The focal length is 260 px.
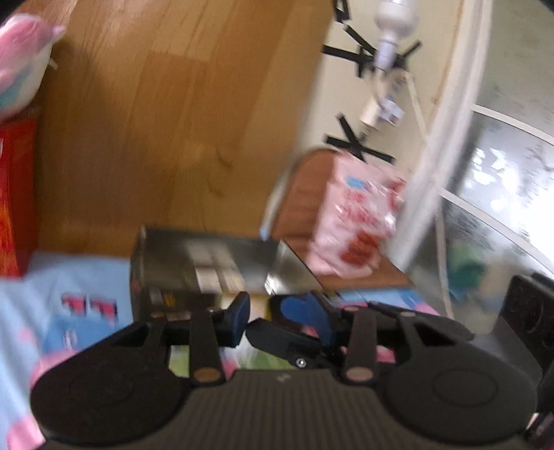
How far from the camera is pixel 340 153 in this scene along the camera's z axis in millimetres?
408

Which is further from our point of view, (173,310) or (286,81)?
(286,81)

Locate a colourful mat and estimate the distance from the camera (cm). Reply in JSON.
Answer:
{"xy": [69, 305], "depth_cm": 21.6}

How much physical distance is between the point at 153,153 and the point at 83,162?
0.11 meters

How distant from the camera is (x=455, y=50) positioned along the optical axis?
17.99 inches

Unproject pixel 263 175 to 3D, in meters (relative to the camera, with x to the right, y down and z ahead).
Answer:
(-0.032, -0.105, 0.425)

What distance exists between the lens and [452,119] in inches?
21.02

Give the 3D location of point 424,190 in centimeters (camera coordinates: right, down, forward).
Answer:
(39.0, -13.1, 62.6)

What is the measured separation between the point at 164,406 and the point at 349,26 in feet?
1.78

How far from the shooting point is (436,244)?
0.63 meters

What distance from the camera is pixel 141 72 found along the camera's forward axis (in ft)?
0.82

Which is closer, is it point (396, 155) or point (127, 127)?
point (127, 127)

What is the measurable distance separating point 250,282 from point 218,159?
0.19m

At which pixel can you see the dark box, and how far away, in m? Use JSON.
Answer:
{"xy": [204, 262], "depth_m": 0.342}

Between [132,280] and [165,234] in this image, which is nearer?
[132,280]

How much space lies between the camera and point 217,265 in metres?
0.35

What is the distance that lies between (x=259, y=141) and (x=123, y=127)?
0.21m

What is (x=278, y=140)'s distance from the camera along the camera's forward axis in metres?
0.39

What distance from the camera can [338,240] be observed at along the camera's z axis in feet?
1.51
